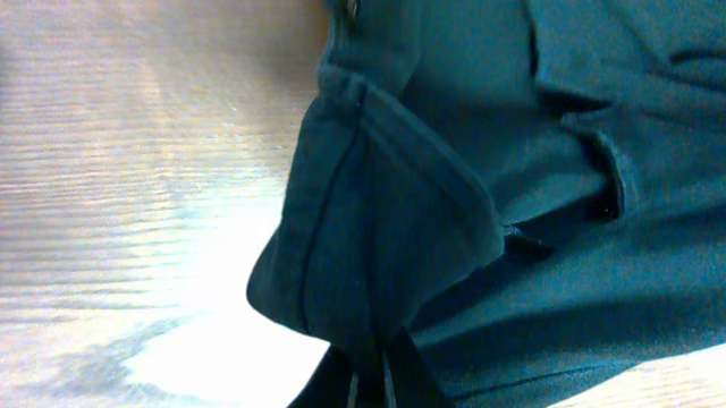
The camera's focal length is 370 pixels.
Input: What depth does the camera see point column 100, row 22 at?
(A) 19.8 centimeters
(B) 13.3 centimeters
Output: (A)
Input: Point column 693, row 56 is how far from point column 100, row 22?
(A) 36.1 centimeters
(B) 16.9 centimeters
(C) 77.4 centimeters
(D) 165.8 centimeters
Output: (A)
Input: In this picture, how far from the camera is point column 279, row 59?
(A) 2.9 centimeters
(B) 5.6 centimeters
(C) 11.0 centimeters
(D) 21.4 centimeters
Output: (D)
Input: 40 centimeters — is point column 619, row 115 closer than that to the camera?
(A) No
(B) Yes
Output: (B)
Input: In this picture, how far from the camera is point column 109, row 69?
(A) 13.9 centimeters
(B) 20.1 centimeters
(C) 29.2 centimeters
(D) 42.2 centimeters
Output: (B)
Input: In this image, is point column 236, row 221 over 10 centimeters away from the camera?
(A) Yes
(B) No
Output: (A)
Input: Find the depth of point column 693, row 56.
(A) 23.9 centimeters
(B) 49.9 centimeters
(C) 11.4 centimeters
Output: (A)
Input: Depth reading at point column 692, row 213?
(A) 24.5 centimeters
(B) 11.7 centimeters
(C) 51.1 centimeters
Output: (A)
